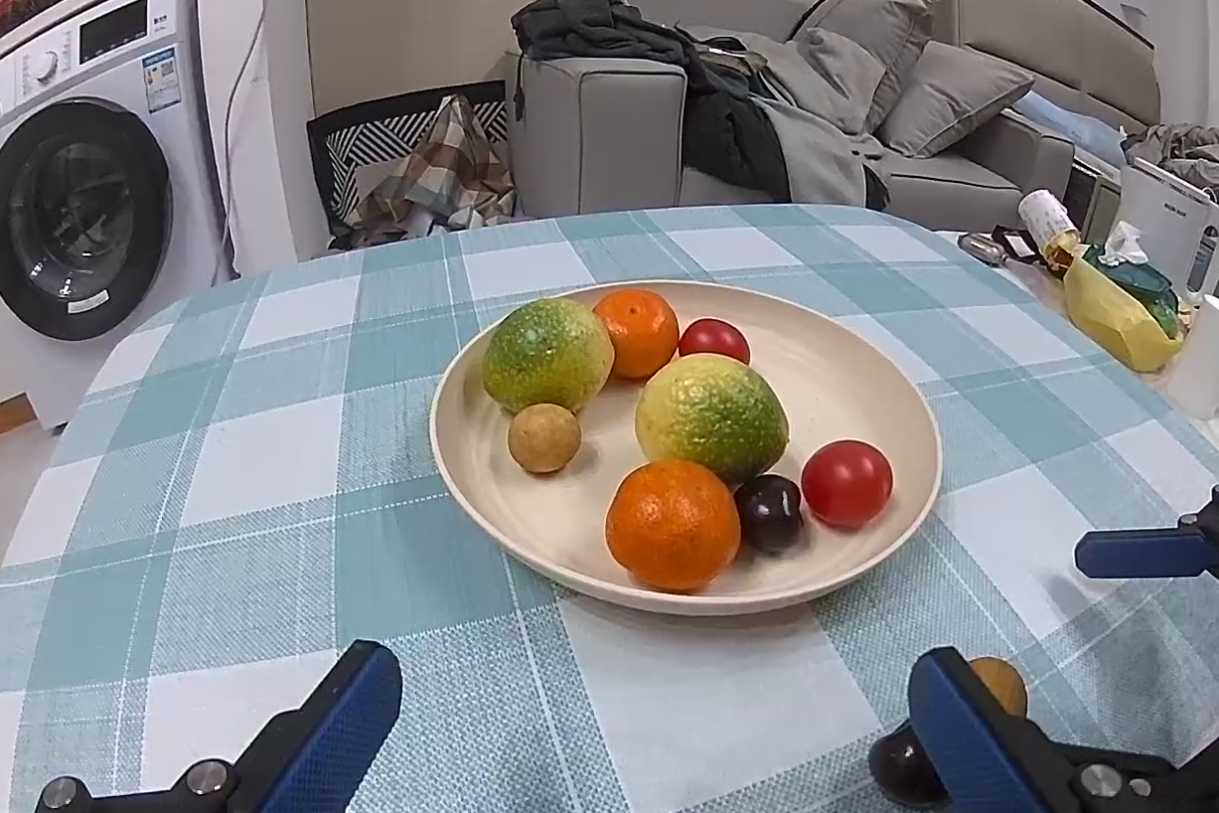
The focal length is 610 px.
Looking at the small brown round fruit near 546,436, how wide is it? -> It measures about 26 mm.
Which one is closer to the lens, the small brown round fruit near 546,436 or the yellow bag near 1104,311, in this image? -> The small brown round fruit is the nearer one.
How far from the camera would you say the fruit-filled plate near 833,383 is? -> The fruit-filled plate near 833,383 sits about 278 mm away.
